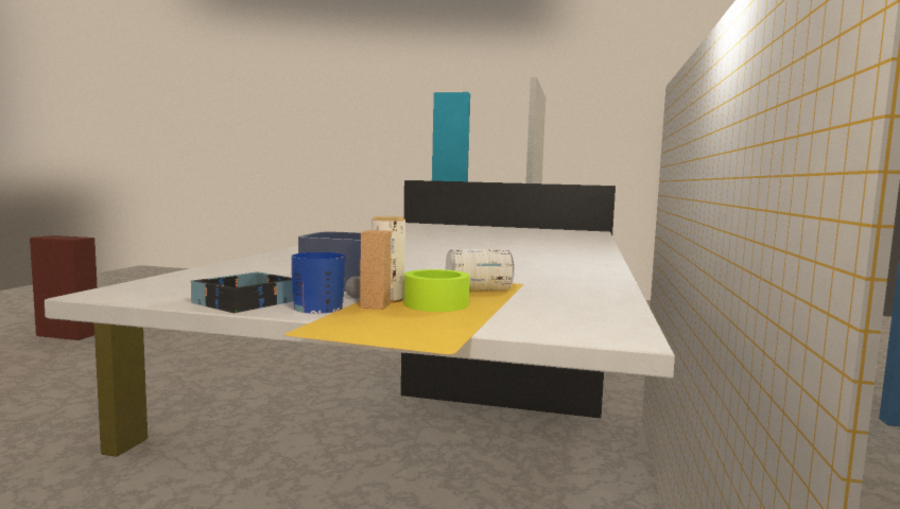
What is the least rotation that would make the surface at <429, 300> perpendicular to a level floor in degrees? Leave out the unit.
0
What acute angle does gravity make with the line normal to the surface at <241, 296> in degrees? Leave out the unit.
90
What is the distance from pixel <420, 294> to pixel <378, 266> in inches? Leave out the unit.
3
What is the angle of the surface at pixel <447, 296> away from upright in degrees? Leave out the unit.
0
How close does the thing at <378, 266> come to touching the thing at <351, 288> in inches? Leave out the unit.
1
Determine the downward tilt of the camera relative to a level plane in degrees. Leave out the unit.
7
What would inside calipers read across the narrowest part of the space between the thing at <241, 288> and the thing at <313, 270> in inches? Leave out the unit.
1
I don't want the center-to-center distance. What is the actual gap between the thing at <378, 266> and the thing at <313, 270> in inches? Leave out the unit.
1
